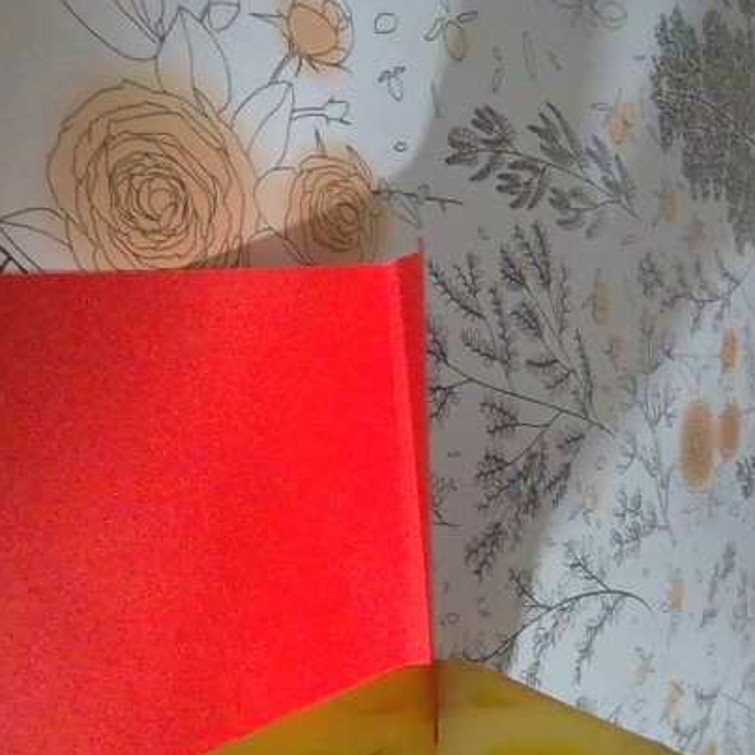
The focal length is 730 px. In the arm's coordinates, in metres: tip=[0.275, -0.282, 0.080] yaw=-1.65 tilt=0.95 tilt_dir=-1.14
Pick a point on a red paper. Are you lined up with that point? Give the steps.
Red paper: at (152, 478)
Where the gripper would land if it went straight down: (183, 619)
Gap right in the image ≈ -0.006 m
Gap up in the image ≈ 0.026 m
Image right, in the arm's axes = (cos(yaw), sin(yaw)) = (cos(-1.65), sin(-1.65)) = (-0.079, -0.997)
Image up, in the arm's axes = (-sin(yaw), cos(yaw)) = (0.997, -0.079)
Move = gap right × image right + gap up × image up = -0.006 × (-0.079, -0.997) + 0.026 × (0.997, -0.079) = (0.026, 0.004) m
Goal = tip + move = (0.275, -0.282) + (0.026, 0.004) = (0.301, -0.278) m
Length of the move = √(0.026² + 0.004²) = 0.026 m
Lined up (within 0.02 m)? 0.026 ≥ 0.02, so no
